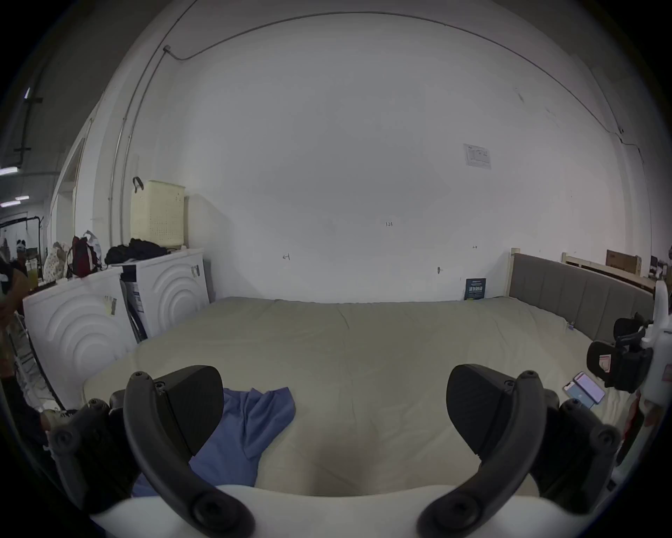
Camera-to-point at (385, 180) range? 111.5 cm
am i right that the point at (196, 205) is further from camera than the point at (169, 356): yes
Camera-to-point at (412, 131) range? 102.7 cm
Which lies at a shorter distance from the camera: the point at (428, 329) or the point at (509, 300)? the point at (428, 329)
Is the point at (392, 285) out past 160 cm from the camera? no
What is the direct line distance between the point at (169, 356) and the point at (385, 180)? 140.2 cm
